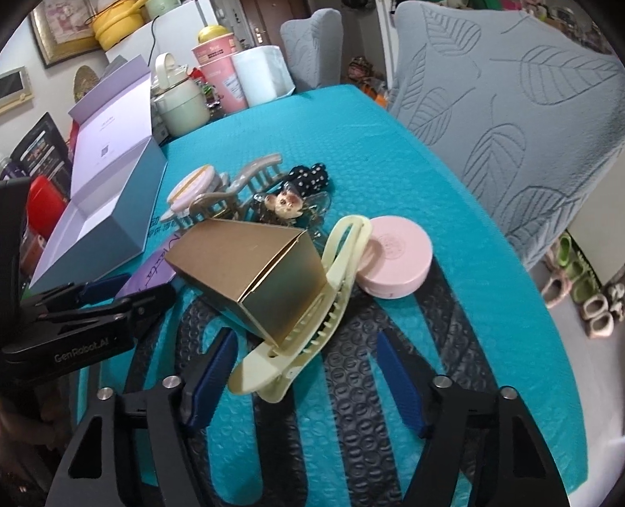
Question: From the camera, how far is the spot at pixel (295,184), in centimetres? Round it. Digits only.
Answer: 19

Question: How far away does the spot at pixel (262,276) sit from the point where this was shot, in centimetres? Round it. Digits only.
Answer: 10

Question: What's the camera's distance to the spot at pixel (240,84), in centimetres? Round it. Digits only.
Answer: 38

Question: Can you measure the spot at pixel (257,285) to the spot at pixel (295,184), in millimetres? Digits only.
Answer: 113

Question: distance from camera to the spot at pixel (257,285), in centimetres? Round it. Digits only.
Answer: 9

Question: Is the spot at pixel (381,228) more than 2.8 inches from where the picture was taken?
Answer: yes

